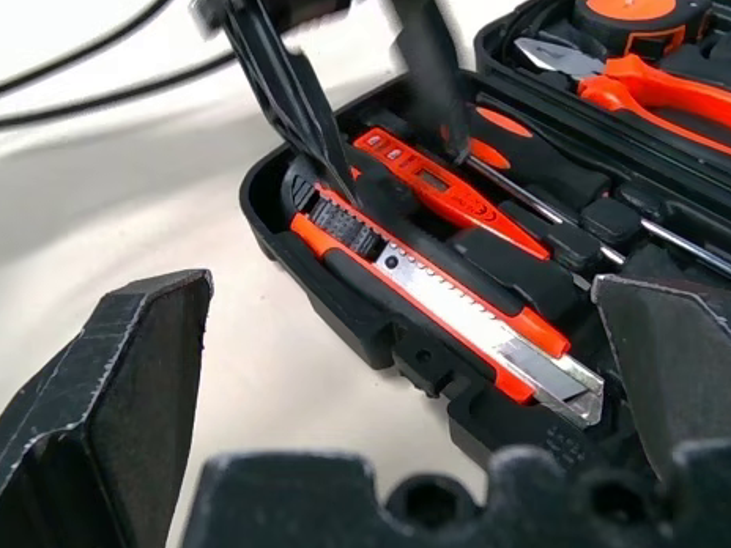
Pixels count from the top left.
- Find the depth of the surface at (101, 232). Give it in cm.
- Maybe 28.3 centimeters.
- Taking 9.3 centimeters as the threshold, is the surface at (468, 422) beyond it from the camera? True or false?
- True.
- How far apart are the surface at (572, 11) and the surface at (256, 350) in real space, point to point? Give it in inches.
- Estimated: 9.9 inches.
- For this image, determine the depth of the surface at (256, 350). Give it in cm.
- 23.4 centimeters from the camera.
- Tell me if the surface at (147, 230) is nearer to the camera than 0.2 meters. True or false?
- False.
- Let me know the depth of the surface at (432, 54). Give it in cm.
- Estimated at 22.3 centimeters.
